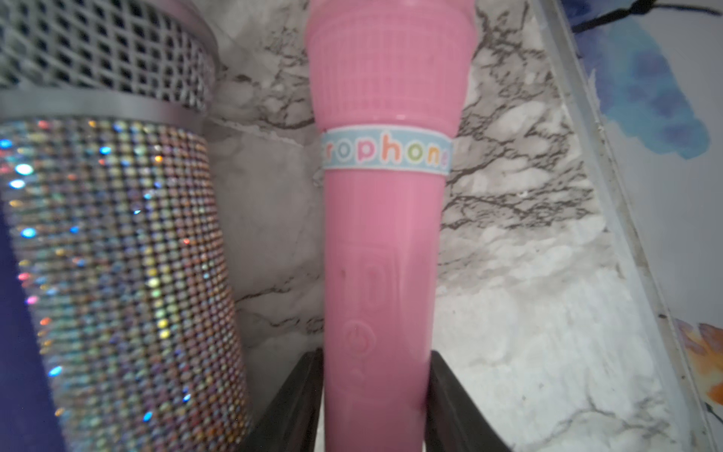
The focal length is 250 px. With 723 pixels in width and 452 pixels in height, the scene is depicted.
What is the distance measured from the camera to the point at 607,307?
112mm

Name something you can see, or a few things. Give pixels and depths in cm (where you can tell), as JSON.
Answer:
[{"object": "pink microphone", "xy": [384, 235]}, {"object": "glitter microphone", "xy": [118, 255], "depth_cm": 5.5}]

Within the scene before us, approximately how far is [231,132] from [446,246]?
0.295ft

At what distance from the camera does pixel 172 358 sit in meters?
0.061

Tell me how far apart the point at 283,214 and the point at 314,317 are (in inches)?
1.52

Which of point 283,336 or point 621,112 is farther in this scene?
point 621,112

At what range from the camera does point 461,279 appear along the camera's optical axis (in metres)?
0.104

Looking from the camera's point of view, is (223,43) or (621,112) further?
(621,112)

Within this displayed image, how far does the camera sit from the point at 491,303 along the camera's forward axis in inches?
4.17

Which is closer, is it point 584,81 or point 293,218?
point 293,218

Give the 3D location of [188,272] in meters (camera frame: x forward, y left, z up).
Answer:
(0.064, 0.044, -0.011)

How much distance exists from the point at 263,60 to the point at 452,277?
10.4cm

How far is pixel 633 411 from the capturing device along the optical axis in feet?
0.387

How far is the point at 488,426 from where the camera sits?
0.205 ft

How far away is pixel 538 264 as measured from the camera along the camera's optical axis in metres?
0.107

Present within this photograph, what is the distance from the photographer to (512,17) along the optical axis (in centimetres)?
9.8

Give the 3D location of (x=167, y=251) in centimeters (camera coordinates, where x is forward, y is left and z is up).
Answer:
(6.0, 4.7, -0.6)

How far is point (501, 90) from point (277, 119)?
8.7 centimetres
